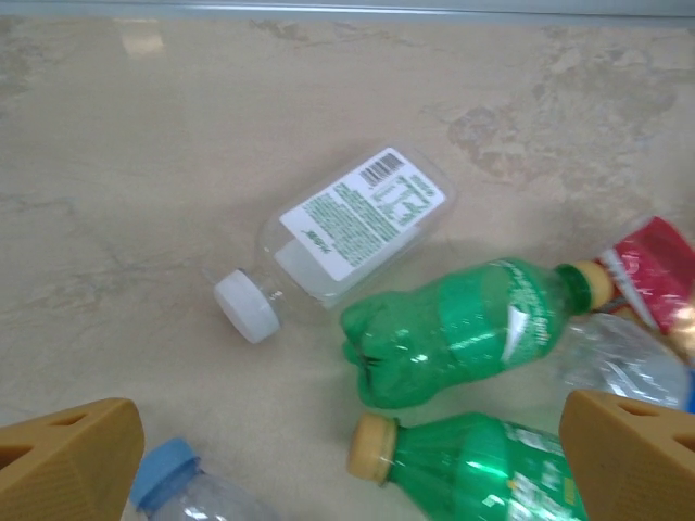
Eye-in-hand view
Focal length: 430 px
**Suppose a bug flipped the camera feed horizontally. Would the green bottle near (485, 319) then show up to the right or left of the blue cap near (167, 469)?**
left

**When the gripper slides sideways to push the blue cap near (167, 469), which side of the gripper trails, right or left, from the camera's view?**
right

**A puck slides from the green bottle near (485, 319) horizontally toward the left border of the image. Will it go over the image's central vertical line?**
yes

